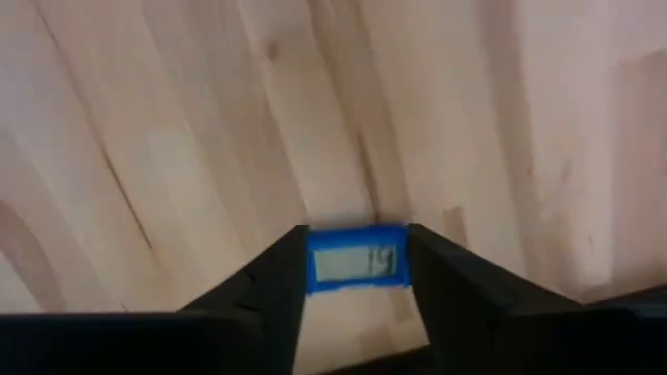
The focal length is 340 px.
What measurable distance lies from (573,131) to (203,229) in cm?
22.3

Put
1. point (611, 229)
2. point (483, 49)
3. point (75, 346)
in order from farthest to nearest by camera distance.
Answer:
point (611, 229) > point (483, 49) > point (75, 346)

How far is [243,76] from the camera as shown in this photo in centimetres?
17.7

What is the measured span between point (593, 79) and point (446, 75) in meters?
0.081

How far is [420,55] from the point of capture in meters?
0.176

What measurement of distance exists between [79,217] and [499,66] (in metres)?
0.255

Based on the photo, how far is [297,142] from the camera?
18.9cm

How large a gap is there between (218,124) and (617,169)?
0.232 m

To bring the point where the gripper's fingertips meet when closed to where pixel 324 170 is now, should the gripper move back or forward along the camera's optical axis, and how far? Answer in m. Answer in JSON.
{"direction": "forward", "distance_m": 0.085}

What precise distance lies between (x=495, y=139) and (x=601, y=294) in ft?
0.453

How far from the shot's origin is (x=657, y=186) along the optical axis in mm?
202

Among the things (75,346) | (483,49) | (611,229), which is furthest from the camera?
(611,229)

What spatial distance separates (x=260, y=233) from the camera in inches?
8.14

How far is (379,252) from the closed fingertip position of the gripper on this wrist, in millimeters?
95

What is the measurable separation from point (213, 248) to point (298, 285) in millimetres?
139

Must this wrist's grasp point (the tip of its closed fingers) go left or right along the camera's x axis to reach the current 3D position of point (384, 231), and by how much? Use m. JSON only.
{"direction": "right", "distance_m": 0.020}

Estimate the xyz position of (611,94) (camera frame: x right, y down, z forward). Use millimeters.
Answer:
(154, -49, 184)

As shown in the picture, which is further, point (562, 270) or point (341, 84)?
point (562, 270)

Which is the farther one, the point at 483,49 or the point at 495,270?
the point at 483,49

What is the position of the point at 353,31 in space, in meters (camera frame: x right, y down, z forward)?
(0.011, -0.077, 0.172)

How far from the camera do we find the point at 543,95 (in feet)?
0.603

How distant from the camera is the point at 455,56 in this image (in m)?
0.176

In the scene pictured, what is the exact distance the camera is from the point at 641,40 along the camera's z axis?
0.176 metres

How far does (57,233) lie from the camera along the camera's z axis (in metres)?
0.204

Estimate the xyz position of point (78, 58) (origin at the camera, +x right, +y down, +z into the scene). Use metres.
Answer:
(-0.130, -0.065, 0.173)

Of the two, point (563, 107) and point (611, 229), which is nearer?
point (563, 107)

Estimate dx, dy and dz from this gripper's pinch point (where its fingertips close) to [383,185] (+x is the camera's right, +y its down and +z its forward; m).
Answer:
(0.019, -0.018, 0.089)
